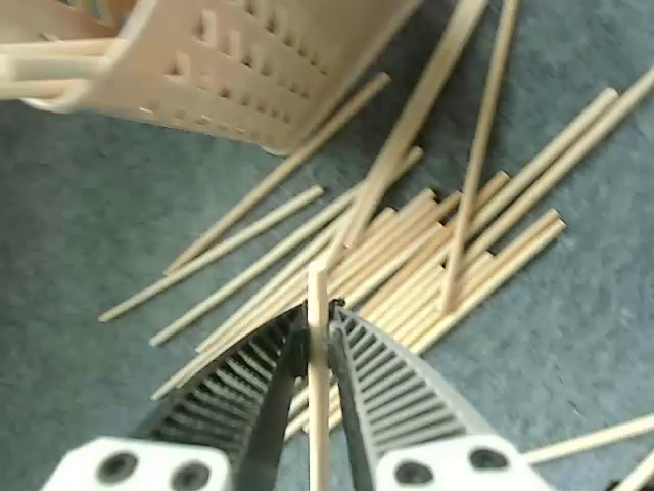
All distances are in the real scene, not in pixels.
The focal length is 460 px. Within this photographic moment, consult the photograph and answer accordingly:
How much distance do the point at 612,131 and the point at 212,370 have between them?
217 mm

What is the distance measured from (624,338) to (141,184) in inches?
11.80

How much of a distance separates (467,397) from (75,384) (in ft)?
0.944

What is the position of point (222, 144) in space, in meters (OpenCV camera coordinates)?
(-0.066, -0.064, 0.291)

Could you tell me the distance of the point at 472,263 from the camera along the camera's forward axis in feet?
0.811

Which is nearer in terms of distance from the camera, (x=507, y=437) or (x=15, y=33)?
(x=15, y=33)

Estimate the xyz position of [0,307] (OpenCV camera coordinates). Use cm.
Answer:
(-26.4, 4.9, 37.4)

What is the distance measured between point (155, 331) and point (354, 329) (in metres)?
0.241

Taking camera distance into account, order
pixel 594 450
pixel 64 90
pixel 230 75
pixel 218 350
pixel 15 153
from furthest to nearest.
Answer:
pixel 15 153, pixel 218 350, pixel 594 450, pixel 230 75, pixel 64 90

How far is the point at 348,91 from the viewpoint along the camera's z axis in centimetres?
26.0

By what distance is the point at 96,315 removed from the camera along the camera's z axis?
0.340 metres

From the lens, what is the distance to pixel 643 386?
0.228 meters

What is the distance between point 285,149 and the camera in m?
0.271

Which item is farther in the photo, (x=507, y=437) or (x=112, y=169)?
(x=112, y=169)

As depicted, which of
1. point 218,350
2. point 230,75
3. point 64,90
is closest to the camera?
point 64,90

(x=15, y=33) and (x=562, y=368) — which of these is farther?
(x=562, y=368)

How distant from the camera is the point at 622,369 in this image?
231 mm

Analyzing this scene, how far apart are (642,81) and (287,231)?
7.73 inches

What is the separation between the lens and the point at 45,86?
0.136 metres

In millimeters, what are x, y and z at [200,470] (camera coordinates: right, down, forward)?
(-20, 35, 73)

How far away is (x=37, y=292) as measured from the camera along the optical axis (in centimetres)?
35.8

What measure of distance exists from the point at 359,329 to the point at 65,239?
11.89 inches

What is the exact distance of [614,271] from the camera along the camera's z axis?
0.749ft
